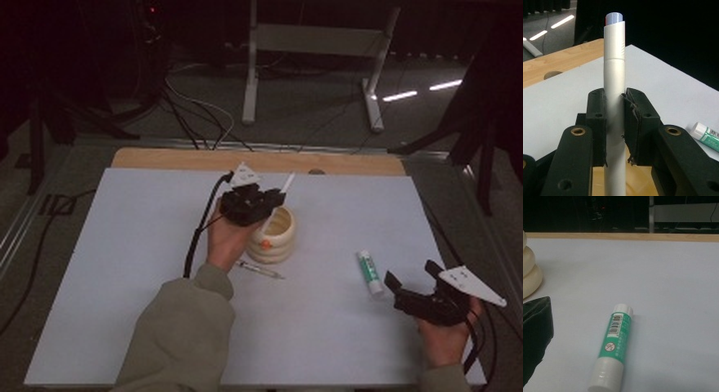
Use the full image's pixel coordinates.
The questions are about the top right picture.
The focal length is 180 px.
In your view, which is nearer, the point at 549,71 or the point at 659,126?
the point at 659,126

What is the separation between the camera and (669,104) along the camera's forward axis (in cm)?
35.1

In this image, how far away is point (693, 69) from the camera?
2.464 ft

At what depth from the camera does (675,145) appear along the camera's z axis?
0.066 metres

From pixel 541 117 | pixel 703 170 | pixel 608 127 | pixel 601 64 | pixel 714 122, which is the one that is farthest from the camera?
pixel 601 64

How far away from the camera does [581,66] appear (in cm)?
37.0

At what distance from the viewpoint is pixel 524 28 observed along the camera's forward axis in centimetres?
170.1

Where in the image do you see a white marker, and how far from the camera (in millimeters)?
(615, 78), 91 millimeters

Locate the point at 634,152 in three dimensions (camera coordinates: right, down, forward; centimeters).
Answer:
(0.6, 2.4, 8.1)

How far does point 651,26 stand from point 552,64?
65.0 centimetres

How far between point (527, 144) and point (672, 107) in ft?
0.835

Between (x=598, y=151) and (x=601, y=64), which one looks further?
(x=601, y=64)

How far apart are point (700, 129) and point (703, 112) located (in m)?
0.083

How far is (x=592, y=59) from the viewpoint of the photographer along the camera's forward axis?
436mm

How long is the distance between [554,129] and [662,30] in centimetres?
75.4

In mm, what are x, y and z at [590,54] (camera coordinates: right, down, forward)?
(-80, -114, 456)

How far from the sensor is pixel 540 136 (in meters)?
0.225

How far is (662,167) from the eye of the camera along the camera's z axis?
72mm
